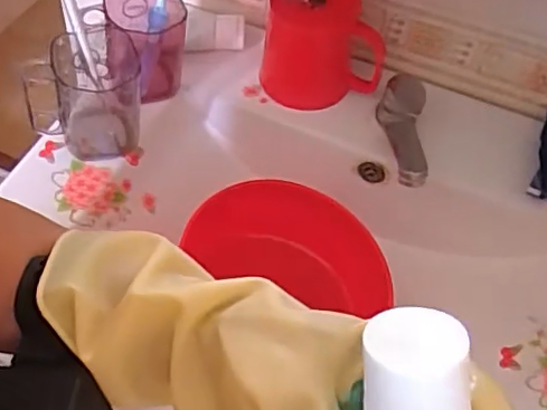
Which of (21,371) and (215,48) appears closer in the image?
(21,371)

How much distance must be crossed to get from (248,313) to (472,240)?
17.40 inches

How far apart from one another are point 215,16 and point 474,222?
35.9cm

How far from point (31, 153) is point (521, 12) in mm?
479

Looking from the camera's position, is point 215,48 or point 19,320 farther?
point 215,48

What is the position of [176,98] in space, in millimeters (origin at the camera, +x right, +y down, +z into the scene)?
(-105, -114, 678)

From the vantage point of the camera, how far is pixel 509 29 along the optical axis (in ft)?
2.094

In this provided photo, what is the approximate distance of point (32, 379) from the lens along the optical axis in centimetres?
30.1

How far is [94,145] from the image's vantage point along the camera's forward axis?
597 millimetres

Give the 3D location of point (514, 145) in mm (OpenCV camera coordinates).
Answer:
(235, -60, 663)

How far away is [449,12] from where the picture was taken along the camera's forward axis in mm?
643

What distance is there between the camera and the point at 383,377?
7.37 inches

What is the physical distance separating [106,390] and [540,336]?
16.64 inches

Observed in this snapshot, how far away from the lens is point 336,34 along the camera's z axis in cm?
62.7

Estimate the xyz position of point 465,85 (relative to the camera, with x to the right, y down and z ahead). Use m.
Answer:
(0.199, -0.127, 0.695)

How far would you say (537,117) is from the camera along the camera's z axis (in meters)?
0.684

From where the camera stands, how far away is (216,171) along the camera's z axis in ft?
2.222

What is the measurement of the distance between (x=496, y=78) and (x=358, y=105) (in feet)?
0.462

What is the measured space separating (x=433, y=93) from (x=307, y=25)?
16.5 centimetres

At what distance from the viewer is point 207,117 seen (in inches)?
26.85
